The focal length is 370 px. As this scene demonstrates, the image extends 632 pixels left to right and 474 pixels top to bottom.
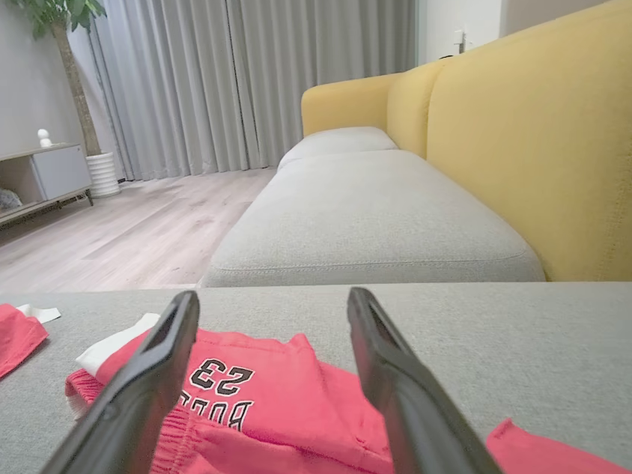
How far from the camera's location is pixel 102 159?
3008 mm

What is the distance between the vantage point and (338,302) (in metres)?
0.391

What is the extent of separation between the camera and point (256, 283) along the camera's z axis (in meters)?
0.597

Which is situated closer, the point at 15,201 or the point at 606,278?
the point at 606,278

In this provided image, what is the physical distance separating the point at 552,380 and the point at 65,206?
3.511 m

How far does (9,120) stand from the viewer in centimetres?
241.8

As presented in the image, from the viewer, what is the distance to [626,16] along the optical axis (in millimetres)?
519

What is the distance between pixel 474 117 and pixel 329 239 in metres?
0.592

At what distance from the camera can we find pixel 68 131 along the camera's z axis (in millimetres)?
2993

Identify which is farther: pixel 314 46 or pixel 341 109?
pixel 314 46

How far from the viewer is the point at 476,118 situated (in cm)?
97.6

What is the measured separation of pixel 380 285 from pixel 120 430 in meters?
0.394

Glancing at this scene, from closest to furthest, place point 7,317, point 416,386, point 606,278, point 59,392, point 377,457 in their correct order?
point 416,386, point 377,457, point 59,392, point 7,317, point 606,278

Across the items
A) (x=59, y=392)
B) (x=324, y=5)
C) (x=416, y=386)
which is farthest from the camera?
(x=324, y=5)

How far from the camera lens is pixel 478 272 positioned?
57.3 cm

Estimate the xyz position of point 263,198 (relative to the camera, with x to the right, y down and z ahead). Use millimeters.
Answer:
(-143, -104, 996)

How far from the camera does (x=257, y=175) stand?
10.852ft

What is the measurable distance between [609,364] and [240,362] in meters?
0.261

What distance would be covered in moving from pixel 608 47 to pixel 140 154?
3.927 metres

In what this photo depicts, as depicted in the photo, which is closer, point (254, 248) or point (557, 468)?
point (557, 468)

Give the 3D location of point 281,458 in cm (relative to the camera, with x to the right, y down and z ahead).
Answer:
(-1.7, 11.0, 17.3)

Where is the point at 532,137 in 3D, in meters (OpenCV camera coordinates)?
(0.365, -0.167, 0.690)

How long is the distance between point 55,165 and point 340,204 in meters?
2.523
